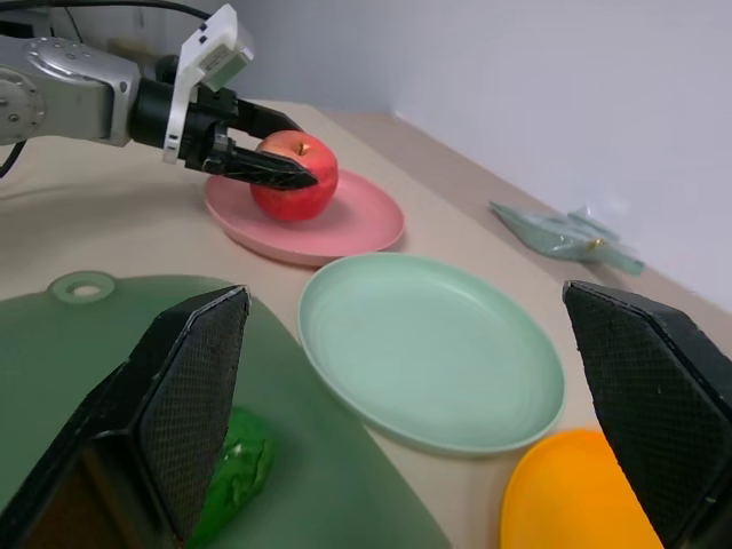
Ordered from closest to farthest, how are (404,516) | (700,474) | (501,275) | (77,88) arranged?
(700,474) → (404,516) → (77,88) → (501,275)

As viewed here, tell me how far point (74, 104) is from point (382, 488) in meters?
0.305

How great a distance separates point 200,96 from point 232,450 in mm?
258

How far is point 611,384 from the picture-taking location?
0.083m

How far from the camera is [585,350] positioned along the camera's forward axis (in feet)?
0.305

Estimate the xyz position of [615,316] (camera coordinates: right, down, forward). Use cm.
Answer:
(4.6, 0.8, 8.1)

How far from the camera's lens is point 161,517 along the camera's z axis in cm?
6.3

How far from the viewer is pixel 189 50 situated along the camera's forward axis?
1.024 ft

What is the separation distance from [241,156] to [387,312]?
16.7cm

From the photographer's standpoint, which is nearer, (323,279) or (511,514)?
(511,514)

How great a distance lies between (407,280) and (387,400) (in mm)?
135

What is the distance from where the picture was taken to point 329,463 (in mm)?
243

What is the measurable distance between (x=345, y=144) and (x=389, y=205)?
0.835ft

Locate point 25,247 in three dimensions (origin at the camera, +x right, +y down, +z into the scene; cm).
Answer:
(-24.2, -1.9, 32.4)

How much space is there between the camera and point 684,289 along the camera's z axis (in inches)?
20.52

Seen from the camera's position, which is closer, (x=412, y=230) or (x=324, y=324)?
(x=324, y=324)

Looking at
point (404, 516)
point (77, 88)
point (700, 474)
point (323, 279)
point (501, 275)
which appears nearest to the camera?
point (700, 474)

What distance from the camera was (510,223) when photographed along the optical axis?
568 millimetres

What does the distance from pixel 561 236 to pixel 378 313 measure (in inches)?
11.44

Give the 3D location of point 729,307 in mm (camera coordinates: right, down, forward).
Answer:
(412, 37, 497)

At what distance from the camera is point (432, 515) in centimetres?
23.4

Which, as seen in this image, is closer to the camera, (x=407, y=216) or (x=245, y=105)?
(x=245, y=105)

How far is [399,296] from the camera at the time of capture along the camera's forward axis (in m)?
0.384
